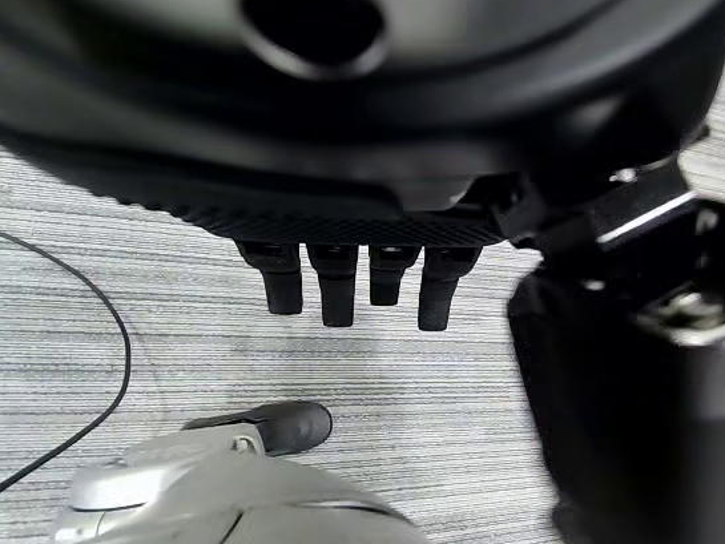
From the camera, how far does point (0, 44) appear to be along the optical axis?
0.050 metres

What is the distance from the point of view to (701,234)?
73mm

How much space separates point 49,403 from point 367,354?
1.369ft

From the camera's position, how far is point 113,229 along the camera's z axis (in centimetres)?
59.6

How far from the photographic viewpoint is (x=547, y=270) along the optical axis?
84mm

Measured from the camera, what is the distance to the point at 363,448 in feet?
1.986

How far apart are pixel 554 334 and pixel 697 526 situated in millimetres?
51

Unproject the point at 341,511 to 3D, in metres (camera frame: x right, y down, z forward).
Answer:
(-0.008, 0.092, 0.151)

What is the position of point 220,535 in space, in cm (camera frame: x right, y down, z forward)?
(-5.0, 9.2, 14.2)

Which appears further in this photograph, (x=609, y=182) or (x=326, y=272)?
(x=326, y=272)

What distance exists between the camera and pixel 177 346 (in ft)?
1.916

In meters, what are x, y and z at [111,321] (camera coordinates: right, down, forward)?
(-0.332, 0.067, 0.569)

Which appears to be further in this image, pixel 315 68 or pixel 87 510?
pixel 87 510

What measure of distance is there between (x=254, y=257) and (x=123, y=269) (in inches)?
21.79

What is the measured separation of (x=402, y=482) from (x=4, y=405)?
1.772ft

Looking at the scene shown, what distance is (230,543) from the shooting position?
0.134 meters

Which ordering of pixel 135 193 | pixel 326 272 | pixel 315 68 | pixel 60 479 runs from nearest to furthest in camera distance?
1. pixel 315 68
2. pixel 135 193
3. pixel 326 272
4. pixel 60 479

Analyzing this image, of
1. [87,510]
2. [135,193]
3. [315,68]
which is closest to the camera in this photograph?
[315,68]

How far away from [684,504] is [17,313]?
0.691 m

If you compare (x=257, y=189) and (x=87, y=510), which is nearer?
(x=257, y=189)

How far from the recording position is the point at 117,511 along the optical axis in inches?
9.10

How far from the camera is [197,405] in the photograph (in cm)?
57.8

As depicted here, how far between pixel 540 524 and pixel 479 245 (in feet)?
2.460
